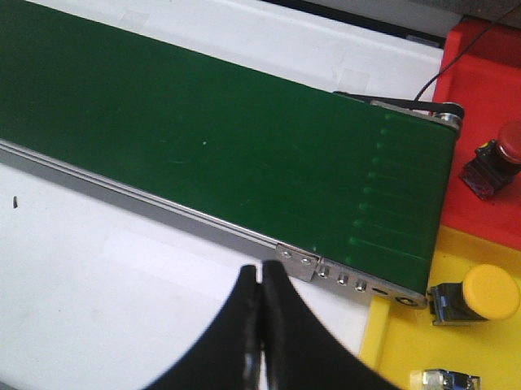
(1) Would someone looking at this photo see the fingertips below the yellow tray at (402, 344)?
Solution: No.
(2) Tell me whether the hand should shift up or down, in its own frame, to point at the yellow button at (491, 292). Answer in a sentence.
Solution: In gripper coordinates, the vertical direction toward the yellow button at (491, 292) is down.
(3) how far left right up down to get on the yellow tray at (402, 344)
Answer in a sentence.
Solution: In the plane at right angles to the fingers, the tool must move to align with the yellow tray at (402, 344) by 116 mm to the right and 166 mm down.
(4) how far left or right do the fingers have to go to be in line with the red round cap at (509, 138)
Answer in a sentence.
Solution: The lateral move that lines the hand up with the red round cap at (509, 138) is 201 mm to the right.
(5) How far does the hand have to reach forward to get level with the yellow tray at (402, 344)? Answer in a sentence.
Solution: In the gripper's forward direction, the gap from the tips to the yellow tray at (402, 344) measures 162 mm.
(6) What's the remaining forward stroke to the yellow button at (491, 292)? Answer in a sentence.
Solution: The approach depth from the fingertips to the yellow button at (491, 292) is about 128 mm.
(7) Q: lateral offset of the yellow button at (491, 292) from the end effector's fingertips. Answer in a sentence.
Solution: To be in line with the yellow button at (491, 292), the fingertips should slide 155 mm to the right.
